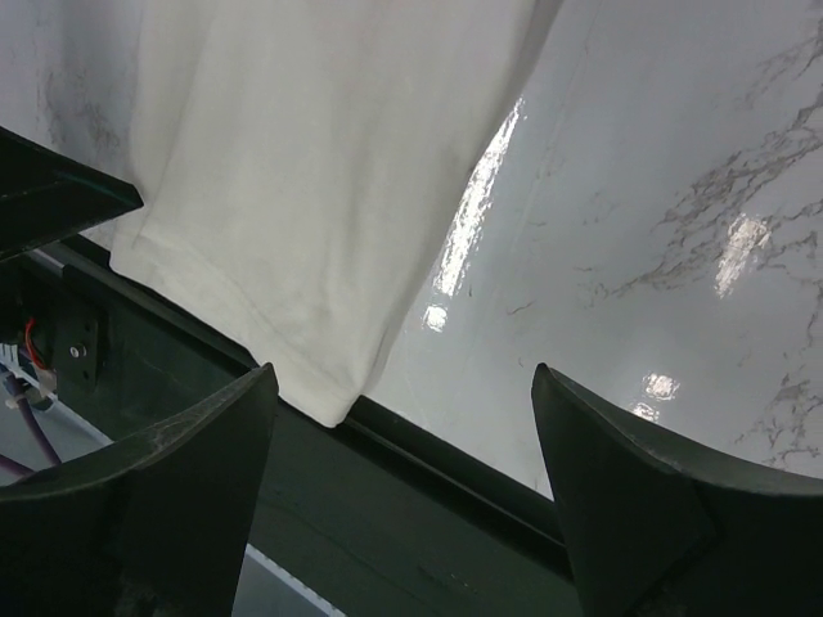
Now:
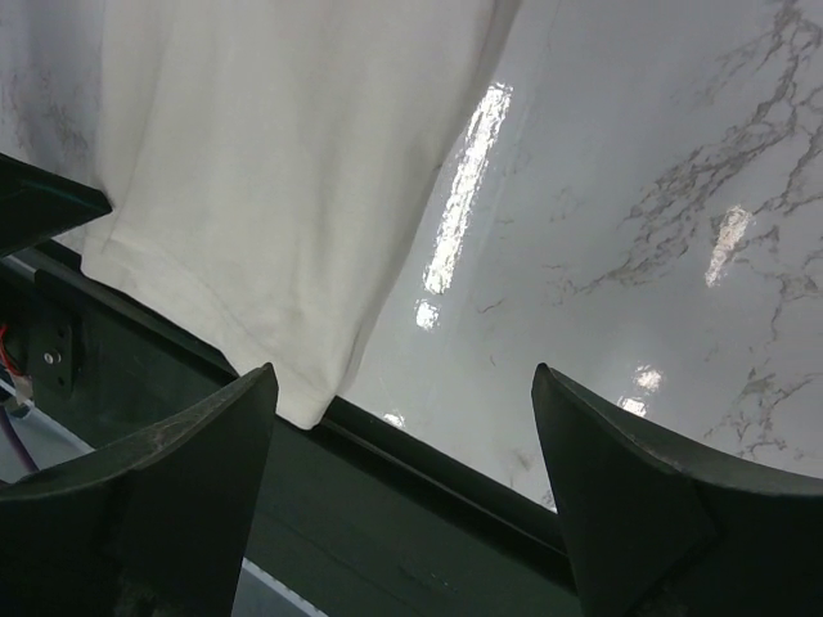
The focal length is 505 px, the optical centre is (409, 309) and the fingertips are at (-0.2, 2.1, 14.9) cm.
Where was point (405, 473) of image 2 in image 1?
[427, 473]
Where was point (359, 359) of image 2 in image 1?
[385, 358]
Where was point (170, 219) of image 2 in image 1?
[200, 216]
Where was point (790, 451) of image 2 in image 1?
[821, 459]
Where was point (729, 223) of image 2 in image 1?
[765, 228]
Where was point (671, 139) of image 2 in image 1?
[709, 144]
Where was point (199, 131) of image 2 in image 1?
[233, 129]
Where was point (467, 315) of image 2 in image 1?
[496, 316]
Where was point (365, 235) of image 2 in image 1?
[396, 235]
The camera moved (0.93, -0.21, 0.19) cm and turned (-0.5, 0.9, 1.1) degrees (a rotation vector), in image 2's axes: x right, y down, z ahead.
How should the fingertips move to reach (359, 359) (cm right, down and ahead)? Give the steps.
In image 1: (385, 358)
Lens distortion: small
Corrected for the turn = (385, 358) rotated by (0.5, -0.9, -1.1) degrees = (378, 354)
Disparity in x = 378 - 359 = 19 px
Pixels from centre = 378 - 409 = -31 px
Depth = (focal length × move right - pixels from centre × move ahead) / disparity = (505 × 0.93 - (-31) × 0.19) / 19 = (469.65 - (-5.89)) / 19 = 475.54 / 19 = 25.0 cm
Right of the camera = (x - centre x) × depth / focal length = (359 - 409) × 25.0 / 505 = -2.5 cm
Down from the camera = (y - centre y) × depth / focal length = (359 - 309) × 25.0 / 505 = 2.5 cm
From the fingertips = (right, down, depth) - fingertips = (-2.5, 2.5, 25.0) - (-0.2, 2.1, 14.9) = (-2.3, 0.4, 10.1) cm
Between the fingers? no
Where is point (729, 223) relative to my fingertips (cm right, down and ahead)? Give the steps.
In image 1: (765, 228)
Lens distortion: small
Corrected for the turn = (765, 228) rotated by (0.5, -0.9, -1.1) degrees = (752, 218)
Disparity in x = 752 - 729 = 23 px
Pixels from centre = 752 - 409 = 343 px
Depth = (focal length × move right - pixels from centre × move ahead) / disparity = (505 × 0.93 - 343 × 0.19) / 23 = (469.65 - 65.17) / 23 = 404.48 / 23 = 17.6 cm
Right of the camera ≈ 11.3 cm
Down from the camera ≈ -3.1 cm
From the fingertips = (right, down, depth) - fingertips = (11.3, -3.1, 17.6) - (-0.2, 2.1, 14.9) = (11.5, -5.2, 2.7) cm
Between the fingers? no
